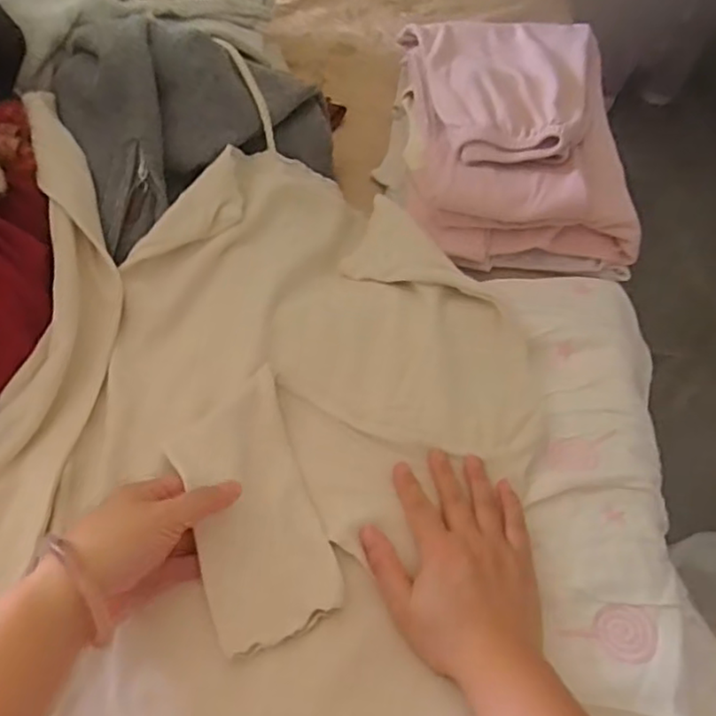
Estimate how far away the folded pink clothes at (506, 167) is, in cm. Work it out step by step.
Endpoints: (374, 172), (623, 171)
True size ~ 26.7 cm
Apparent size = sqrt((623 - 374)**2 + (172 - 171)**2) = 249 px
Focal length ~ 670 px
Distance from the camera = focal length * true size / apparent size = 670 * 26.7 / 249 = 71.8 cm
